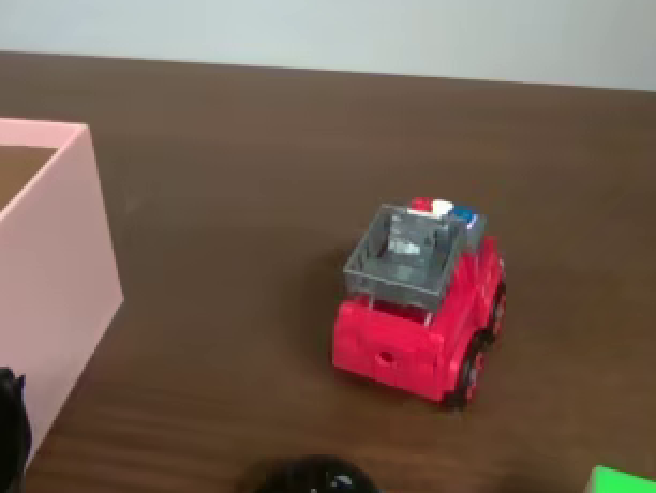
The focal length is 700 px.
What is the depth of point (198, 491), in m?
0.264
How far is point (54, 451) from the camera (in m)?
0.278
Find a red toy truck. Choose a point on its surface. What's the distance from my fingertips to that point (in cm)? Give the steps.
Where the fingertips would meet: at (360, 407), depth ≈ 9.5 cm
Red toy truck: at (419, 322), depth ≈ 27.2 cm
Forward = object depth − fingertip depth = 27.2 − 9.5 = 17.7 cm
Right of the fingertips ≈ 2.2 cm
Down from the fingertips ≈ 3.2 cm
Straight-line distance = √(forward² + right² + down²) = √(17.7² + 2.2² + 3.2²) = 18.1 cm
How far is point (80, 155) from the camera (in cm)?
30.8
